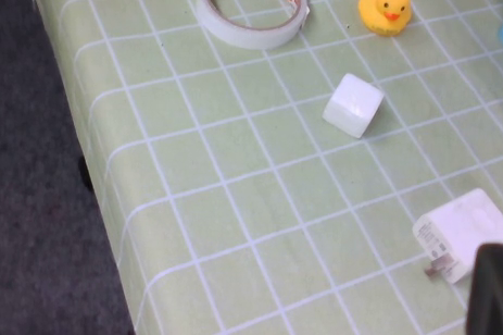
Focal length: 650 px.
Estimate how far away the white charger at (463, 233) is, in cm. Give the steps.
True size ≈ 6.1 cm
Edges: (428, 256), (499, 211)
Apparent size = √((499 − 428)² + (256 − 211)²) = 84 px
Depth = focal length × true size ÷ apparent size = 650 × 6.1 ÷ 84 = 47.2 cm
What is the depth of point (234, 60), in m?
0.54
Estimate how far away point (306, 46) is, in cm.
56.0
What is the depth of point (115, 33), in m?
0.53
